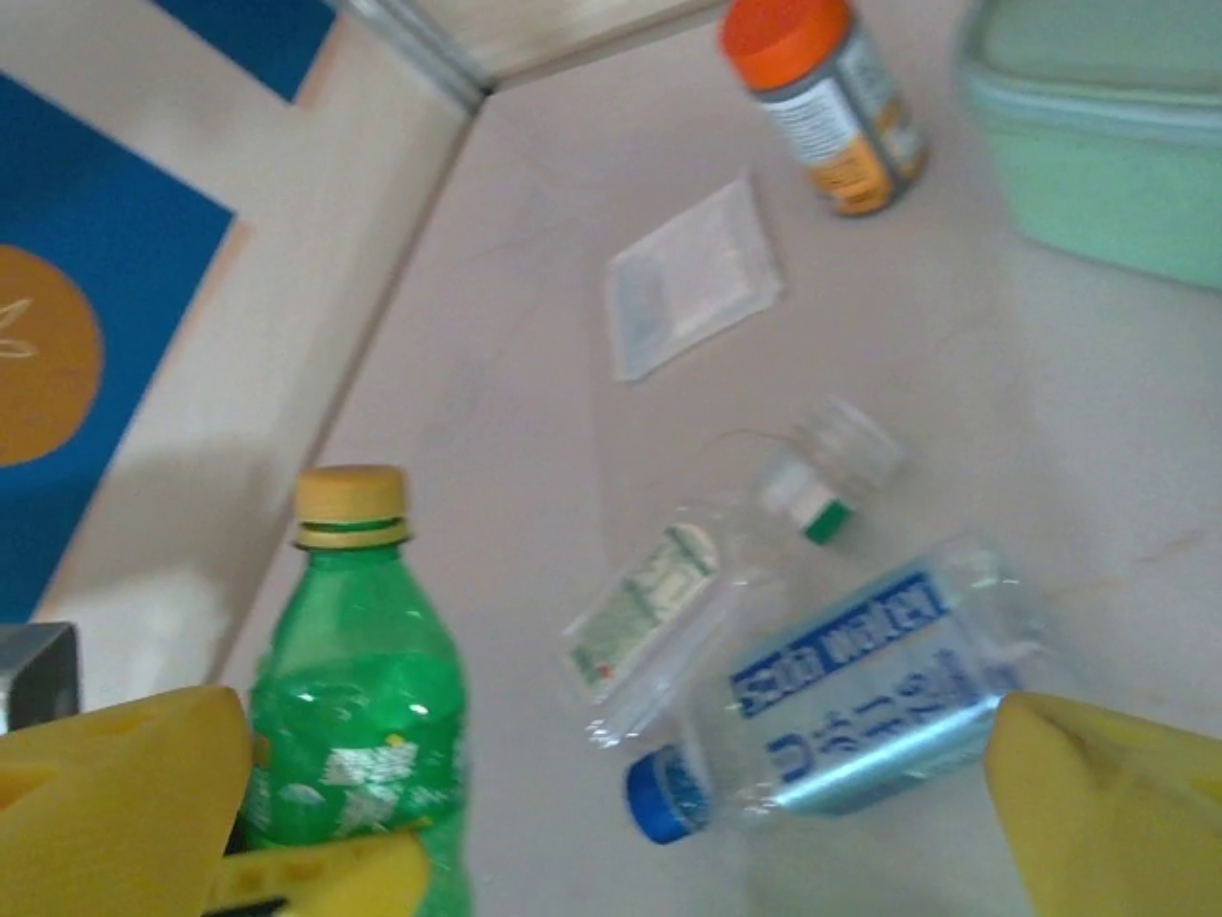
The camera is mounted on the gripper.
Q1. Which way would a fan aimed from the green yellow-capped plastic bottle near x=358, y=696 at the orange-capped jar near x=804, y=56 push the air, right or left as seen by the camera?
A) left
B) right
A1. B) right

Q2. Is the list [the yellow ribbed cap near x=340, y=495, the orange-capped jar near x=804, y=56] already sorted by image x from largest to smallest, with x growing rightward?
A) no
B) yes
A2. A) no

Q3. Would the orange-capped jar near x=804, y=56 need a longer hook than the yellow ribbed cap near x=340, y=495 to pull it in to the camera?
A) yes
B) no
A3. A) yes

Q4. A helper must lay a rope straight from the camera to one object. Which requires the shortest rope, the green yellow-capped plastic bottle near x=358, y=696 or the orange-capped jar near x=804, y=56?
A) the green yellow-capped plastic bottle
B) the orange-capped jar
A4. A) the green yellow-capped plastic bottle

